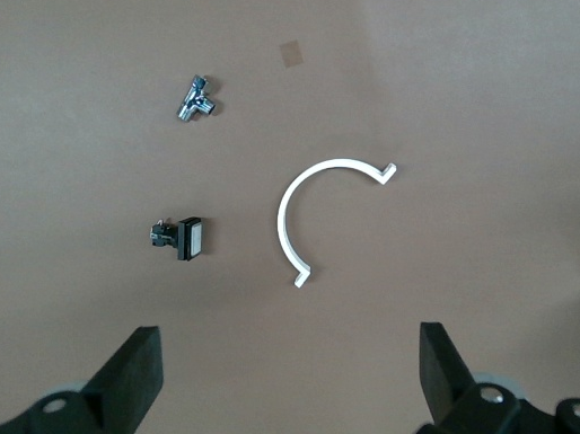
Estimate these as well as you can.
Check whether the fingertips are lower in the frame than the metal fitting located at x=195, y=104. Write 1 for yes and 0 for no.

1.

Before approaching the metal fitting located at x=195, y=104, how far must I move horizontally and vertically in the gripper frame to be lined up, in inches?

Go 5.7 inches to the left and 4.3 inches up.

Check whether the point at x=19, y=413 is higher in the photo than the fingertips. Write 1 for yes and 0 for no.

0.

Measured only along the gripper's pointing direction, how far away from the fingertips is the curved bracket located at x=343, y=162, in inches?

About 15.4 inches, forward only.

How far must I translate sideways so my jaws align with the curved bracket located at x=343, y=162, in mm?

I'd say 38 millimetres to the right.

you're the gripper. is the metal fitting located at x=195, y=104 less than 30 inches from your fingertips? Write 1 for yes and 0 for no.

1

